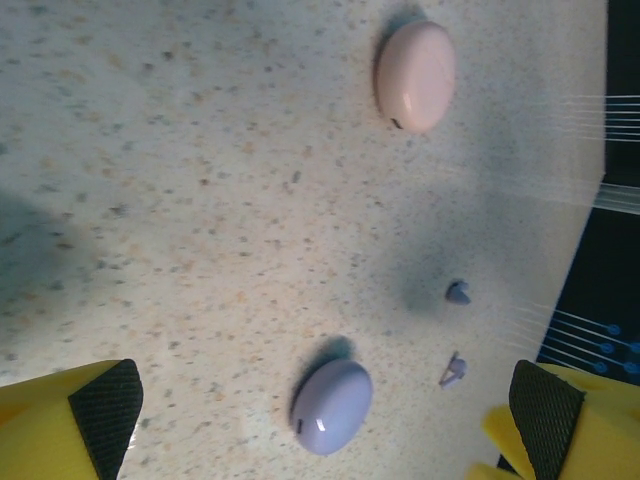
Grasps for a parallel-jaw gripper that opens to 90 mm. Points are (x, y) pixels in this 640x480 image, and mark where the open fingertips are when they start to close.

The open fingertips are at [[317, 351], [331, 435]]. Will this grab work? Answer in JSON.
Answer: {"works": true}

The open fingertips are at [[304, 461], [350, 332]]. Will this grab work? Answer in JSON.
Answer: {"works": true}

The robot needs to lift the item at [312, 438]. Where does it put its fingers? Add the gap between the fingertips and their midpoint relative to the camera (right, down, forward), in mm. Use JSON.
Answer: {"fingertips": [[284, 462], [358, 340]], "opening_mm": 71, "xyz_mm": [2, 83, 202]}

